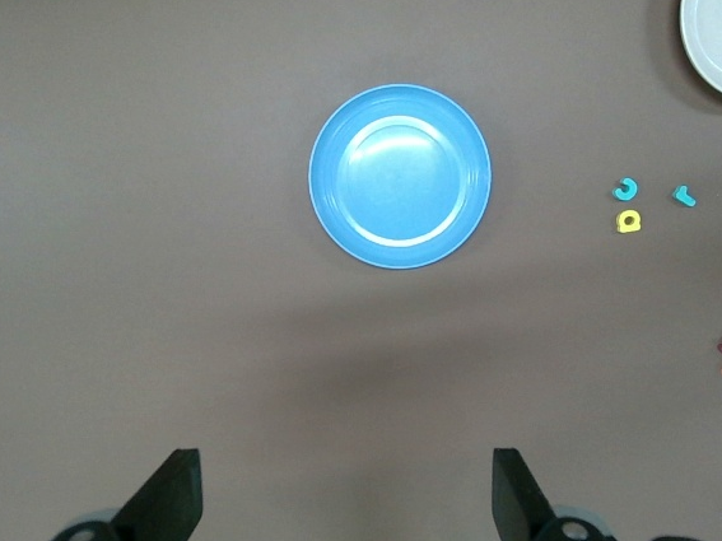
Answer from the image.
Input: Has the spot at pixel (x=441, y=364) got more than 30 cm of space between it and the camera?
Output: Yes.
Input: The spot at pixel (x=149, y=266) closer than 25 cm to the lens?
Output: No.
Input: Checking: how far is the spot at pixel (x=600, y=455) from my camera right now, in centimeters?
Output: Approx. 60.2 cm.
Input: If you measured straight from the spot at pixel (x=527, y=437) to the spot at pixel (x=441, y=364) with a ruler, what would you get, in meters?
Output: Approx. 0.145 m.
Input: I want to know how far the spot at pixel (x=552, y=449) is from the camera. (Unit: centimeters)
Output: Approx. 60.3 cm.
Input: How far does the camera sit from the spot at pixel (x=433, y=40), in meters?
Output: Approx. 0.534 m.
